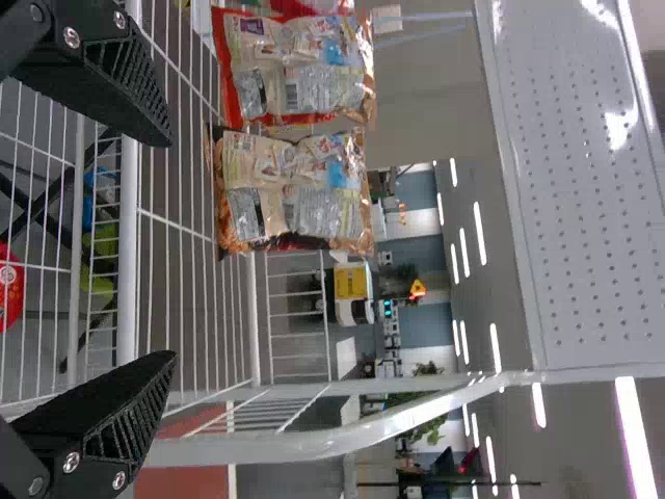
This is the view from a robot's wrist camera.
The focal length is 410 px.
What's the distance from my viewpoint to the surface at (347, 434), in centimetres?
Along the camera's viewing axis, the surface at (347, 434) is 27 centimetres out.
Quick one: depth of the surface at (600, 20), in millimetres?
The surface at (600, 20) lies at roughly 539 millimetres from the camera.
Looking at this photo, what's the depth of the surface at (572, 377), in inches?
Looking through the camera, the surface at (572, 377) is about 18 inches away.
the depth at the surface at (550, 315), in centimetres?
The z-distance from the camera to the surface at (550, 315) is 49 centimetres.
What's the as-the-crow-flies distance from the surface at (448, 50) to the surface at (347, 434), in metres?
Taking depth into account, the surface at (448, 50) and the surface at (347, 434) are 1.73 metres apart.
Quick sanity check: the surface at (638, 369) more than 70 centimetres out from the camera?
no
